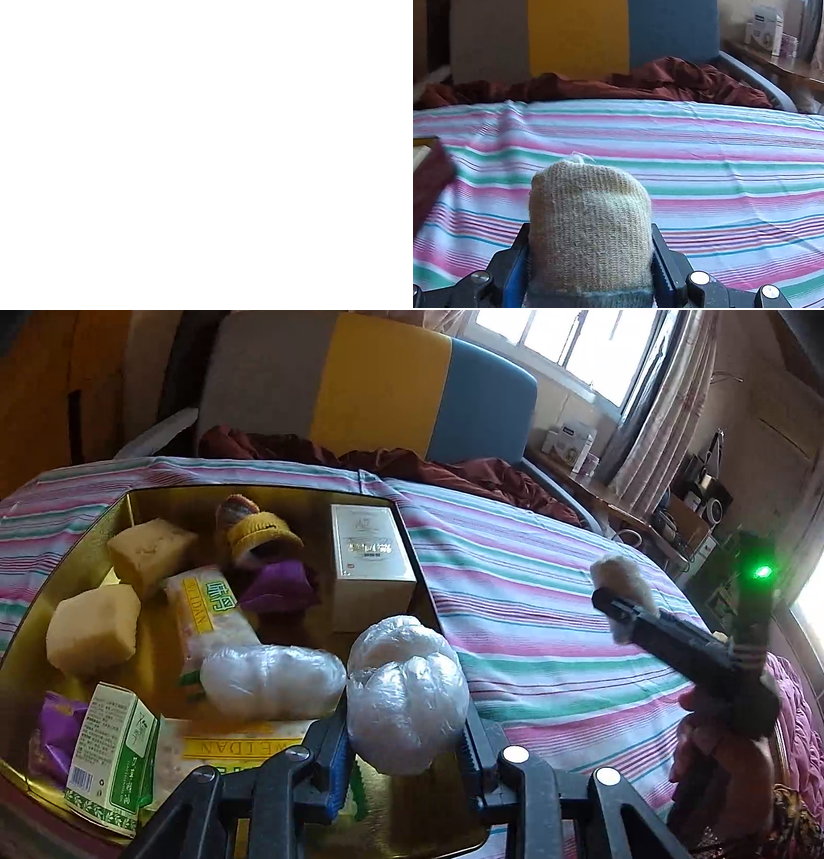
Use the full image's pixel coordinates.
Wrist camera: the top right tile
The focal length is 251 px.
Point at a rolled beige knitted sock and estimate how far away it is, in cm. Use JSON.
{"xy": [590, 236], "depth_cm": 8.8}
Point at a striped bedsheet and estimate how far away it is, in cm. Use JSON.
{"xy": [712, 171], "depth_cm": 27.6}
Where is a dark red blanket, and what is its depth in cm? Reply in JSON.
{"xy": [630, 82], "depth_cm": 56.3}
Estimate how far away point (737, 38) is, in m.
1.044
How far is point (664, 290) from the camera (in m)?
0.076
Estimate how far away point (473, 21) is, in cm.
82.9
